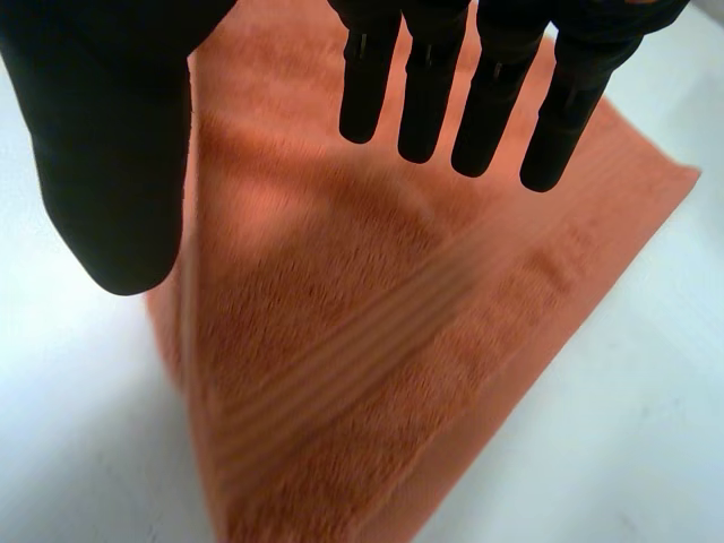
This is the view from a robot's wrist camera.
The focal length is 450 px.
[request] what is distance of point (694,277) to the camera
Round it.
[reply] 11 inches
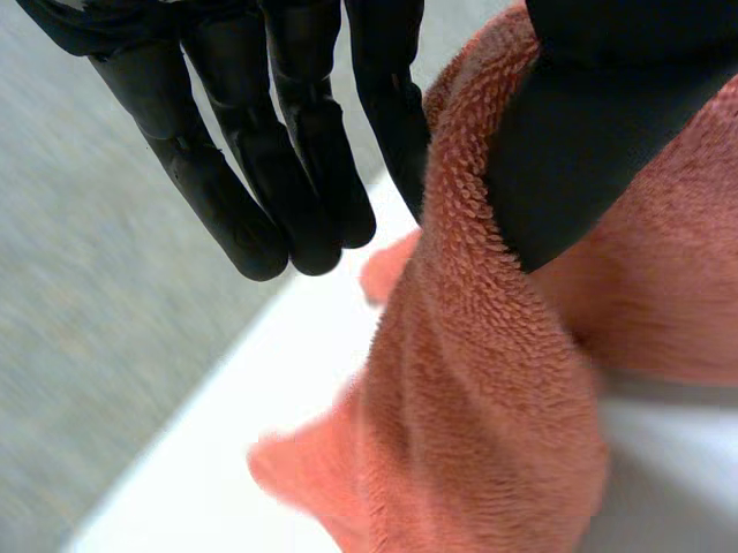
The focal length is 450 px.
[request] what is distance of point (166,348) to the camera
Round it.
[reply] 22 inches
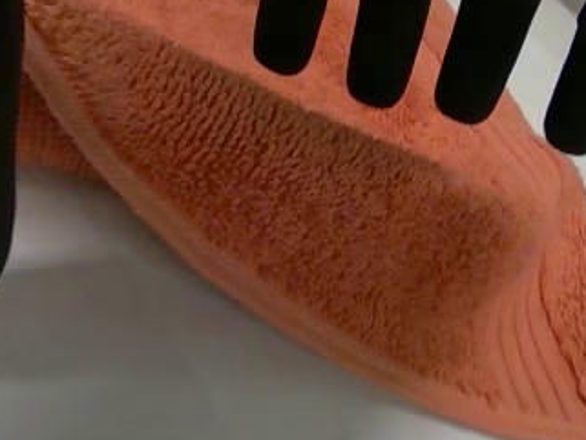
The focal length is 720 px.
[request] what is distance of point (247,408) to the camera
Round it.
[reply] 8 inches
